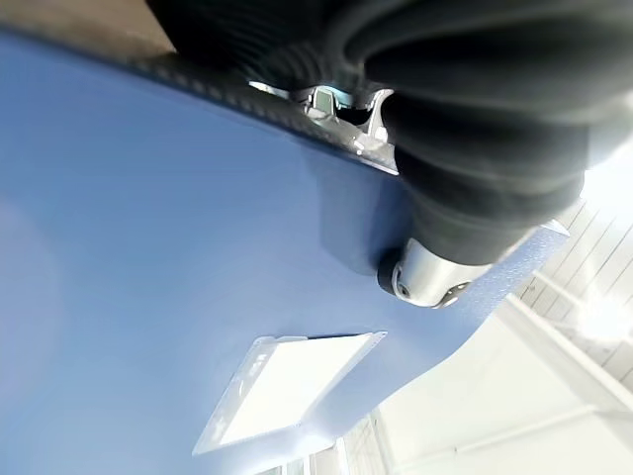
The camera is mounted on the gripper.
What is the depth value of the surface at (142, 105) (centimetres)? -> 6 cm
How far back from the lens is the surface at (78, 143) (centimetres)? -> 6 cm
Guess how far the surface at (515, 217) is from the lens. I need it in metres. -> 0.07 m
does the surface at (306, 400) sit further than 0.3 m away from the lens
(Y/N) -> N
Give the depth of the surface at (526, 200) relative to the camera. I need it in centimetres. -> 6 cm
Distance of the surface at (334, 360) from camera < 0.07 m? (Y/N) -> N
